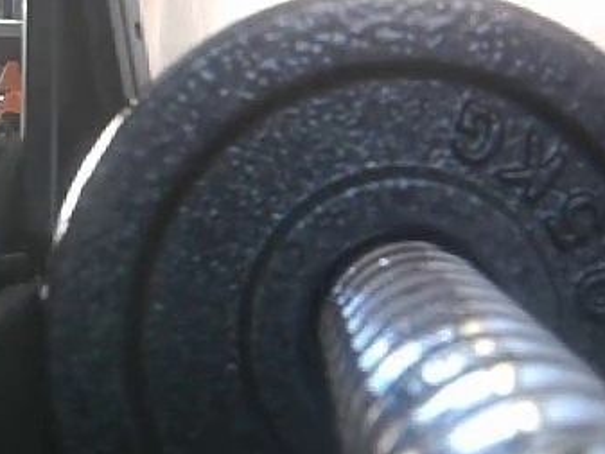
Can you tell how far the spot at pixel (x=264, y=350) is from the camera in centimetres? Roughly is fine. Don't use digits.
Ten centimetres
Estimate the camera's range to the spot at pixel (x=464, y=180). (in centimetres) Roughly is fine. Don't use digits.
Ten centimetres
Compute the depth of the spot at pixel (x=426, y=56) in camera coordinates. (in centimetres) Roughly is fine. Don't use digits.
Ten centimetres
distance camera the spot at pixel (x=420, y=216)
(in centimetres) Roughly is fine. Don't use digits.
Ten centimetres
Say the depth of the spot at pixel (x=543, y=227). (in centimetres) Roughly is fine. Don't use digits.
Ten centimetres
What distance separates the spot at pixel (x=261, y=113) from the camera in centimetres? Roughly is fine. Don't use digits.
Ten centimetres
What's the camera depth reading for the spot at pixel (x=297, y=225) in centimetres? Roughly is fine. Don't use digits.
Ten centimetres
